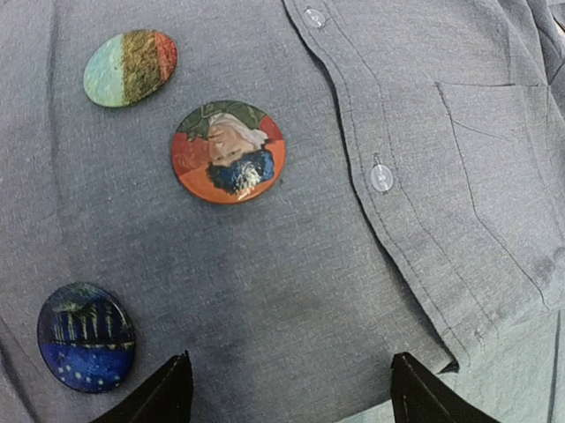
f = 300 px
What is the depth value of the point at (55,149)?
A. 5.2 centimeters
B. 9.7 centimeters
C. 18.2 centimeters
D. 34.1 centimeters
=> B
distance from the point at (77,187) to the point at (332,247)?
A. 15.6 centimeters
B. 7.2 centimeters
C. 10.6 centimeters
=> C
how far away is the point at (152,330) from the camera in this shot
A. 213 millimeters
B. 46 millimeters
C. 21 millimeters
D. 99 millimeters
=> D
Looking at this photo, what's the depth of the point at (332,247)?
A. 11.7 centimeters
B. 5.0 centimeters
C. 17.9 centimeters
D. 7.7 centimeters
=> A
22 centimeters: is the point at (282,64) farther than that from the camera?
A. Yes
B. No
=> B
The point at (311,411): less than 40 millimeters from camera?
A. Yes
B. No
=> B
